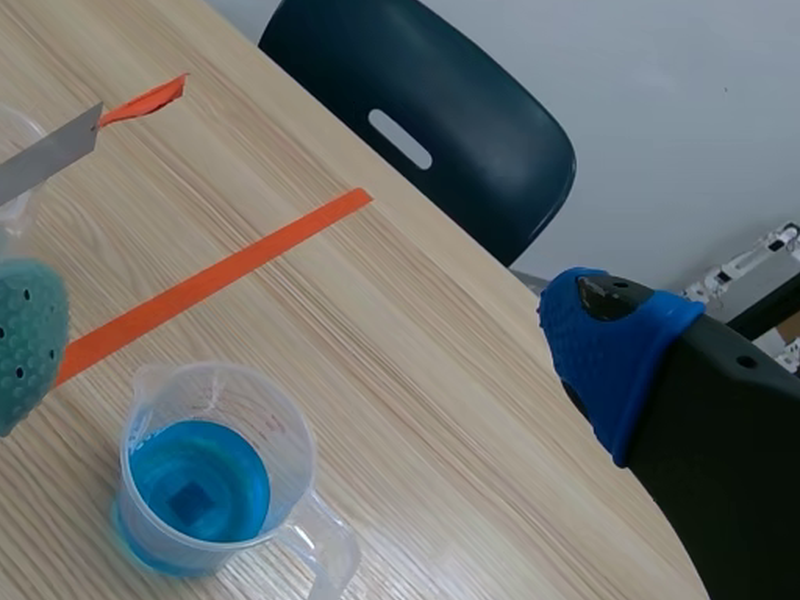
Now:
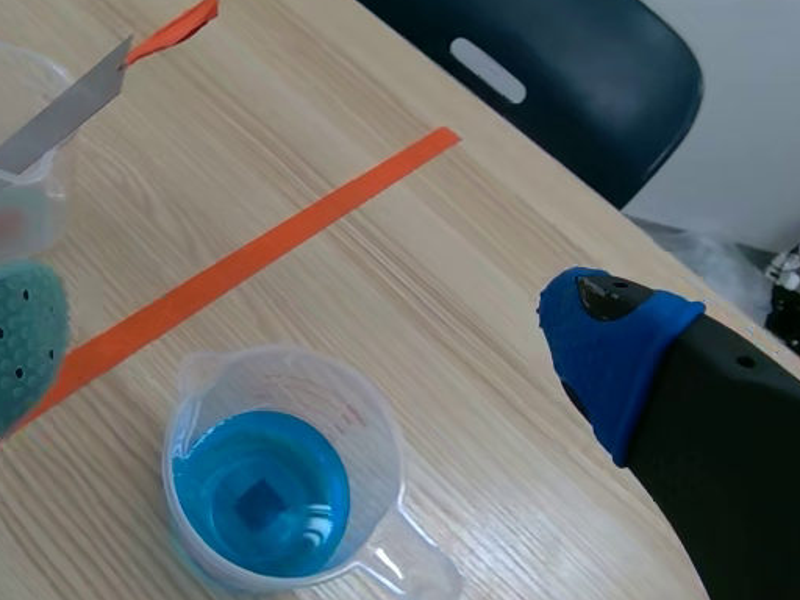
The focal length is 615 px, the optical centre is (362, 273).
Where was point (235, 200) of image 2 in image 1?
[174, 243]
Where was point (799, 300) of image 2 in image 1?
hidden
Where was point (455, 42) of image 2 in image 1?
[372, 113]
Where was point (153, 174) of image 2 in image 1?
[101, 216]
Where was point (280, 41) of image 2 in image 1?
[218, 105]
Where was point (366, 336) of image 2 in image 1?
[286, 364]
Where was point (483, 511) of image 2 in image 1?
[381, 514]
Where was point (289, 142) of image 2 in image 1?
[224, 195]
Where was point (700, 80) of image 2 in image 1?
[573, 160]
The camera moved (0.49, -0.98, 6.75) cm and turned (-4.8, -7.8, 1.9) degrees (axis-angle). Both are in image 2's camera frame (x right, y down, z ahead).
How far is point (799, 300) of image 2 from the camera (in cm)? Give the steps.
In image 1: hidden, so can't triangulate
Depth by eye ~ 173.5 cm
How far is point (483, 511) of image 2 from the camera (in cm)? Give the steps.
In image 1: (381, 514)
Lens distortion: small
Corrected for the turn = (381, 514) rotated by (4.8, 7.8, -1.9) degrees = (471, 457)
Disparity in y = 457 - 511 = -54 px
Pixels from centre = 457 - 273 = 184 px
Depth = (focal length * move down - pixels from centre * move ahead) / disparity = (615 * (-0.98) - 184 * 6.75) / (-54) = (-602.7 - 1242) / (-54) = -1844.7 / (-54) = 34.2 cm
